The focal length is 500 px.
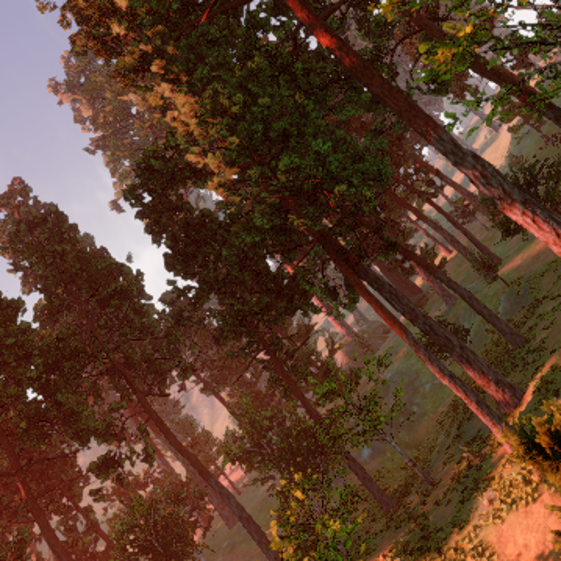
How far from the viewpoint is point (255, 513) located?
46.4 m

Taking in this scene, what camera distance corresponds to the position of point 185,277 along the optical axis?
33.2 meters

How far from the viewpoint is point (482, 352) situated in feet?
120

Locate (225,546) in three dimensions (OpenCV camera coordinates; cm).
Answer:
(-492, 2280, 4452)

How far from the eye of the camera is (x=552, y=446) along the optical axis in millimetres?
7628

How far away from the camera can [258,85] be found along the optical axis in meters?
22.3

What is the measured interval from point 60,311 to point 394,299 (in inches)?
960

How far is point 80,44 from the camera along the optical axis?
1074 inches

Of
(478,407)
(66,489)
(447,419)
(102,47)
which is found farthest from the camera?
(66,489)

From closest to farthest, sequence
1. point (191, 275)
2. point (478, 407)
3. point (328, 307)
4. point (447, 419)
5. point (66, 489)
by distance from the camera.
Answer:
point (478, 407) → point (191, 275) → point (447, 419) → point (66, 489) → point (328, 307)

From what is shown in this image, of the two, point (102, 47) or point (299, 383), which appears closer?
point (102, 47)

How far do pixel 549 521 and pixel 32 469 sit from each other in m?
37.5

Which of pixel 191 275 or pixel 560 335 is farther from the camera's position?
pixel 191 275

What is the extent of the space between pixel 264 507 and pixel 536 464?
4223cm

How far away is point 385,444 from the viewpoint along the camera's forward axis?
40.4 metres

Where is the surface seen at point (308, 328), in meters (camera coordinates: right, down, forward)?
(2.95, 5.26, 57.07)

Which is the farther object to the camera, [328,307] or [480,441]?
[328,307]

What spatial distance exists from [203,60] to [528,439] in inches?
881

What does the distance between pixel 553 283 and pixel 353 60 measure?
1987 centimetres

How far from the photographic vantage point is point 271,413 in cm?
3735

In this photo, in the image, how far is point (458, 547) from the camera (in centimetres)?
1908

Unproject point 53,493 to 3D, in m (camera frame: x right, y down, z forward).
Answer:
(-20.34, 18.81, 44.48)

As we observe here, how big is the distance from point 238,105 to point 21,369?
68.3 feet
